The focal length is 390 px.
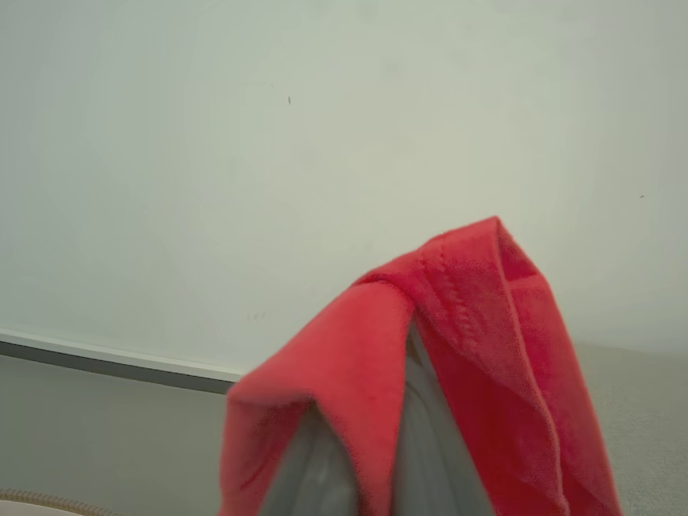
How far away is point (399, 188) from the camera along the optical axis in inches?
23.98

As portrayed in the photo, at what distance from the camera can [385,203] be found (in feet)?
2.038

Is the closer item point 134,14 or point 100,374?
point 134,14

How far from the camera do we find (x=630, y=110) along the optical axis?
507 millimetres

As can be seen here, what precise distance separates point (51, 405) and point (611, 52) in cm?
109.1

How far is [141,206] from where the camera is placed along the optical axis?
702 mm

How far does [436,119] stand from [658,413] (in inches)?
18.34

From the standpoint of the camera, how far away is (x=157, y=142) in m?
0.659

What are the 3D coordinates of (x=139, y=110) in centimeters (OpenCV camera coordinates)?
(-30.4, -22.2, 64.7)

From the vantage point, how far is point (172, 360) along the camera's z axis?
2.638 feet

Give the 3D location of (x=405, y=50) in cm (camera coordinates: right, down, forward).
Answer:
(8.4, -27.9, 54.5)

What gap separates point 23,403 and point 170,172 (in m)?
0.535

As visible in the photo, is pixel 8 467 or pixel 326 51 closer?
pixel 326 51

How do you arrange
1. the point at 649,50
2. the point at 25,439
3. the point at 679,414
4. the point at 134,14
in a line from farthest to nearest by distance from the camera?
the point at 25,439 > the point at 134,14 > the point at 649,50 > the point at 679,414

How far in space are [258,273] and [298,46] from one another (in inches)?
13.93

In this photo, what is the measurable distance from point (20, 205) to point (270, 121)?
19.08 inches

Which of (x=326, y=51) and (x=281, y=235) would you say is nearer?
(x=326, y=51)

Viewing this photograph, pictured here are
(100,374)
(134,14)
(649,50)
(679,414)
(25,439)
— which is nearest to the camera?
(679,414)

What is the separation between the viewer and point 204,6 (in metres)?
0.578

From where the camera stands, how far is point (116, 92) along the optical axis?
2.113 ft

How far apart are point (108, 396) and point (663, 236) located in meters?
1.036

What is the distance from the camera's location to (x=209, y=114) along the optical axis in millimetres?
628

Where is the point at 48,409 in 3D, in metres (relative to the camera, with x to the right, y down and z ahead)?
(-0.550, 0.283, 0.759)
